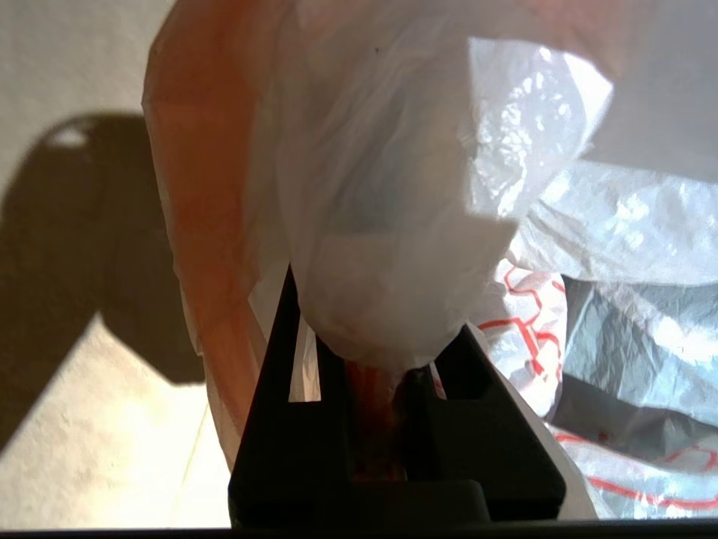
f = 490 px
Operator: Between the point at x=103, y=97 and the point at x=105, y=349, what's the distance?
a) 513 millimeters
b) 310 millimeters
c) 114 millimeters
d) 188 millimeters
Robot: d
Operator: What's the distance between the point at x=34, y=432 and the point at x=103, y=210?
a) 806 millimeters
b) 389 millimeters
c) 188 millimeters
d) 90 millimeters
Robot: c
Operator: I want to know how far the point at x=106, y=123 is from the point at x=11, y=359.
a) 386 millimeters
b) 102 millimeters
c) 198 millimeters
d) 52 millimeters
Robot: c
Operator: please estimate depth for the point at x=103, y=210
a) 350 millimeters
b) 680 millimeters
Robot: a
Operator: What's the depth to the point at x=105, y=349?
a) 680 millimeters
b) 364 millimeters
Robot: b
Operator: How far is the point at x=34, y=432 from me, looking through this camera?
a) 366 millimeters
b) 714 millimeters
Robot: a
